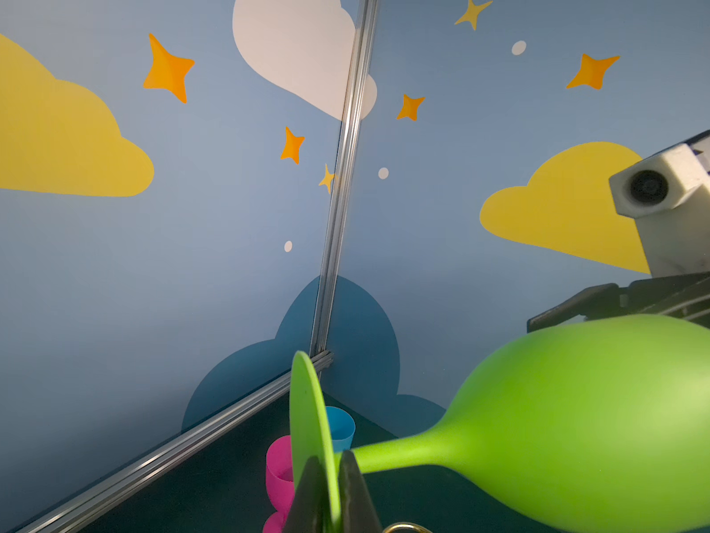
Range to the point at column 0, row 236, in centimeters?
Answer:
27.8 centimeters.
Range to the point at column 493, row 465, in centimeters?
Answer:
10.9 centimeters.
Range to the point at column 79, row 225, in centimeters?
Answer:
33.5 centimeters.
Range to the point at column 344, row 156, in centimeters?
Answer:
75.0 centimeters.
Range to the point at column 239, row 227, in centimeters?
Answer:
54.4 centimeters.
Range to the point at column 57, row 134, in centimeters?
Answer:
30.5 centimeters.
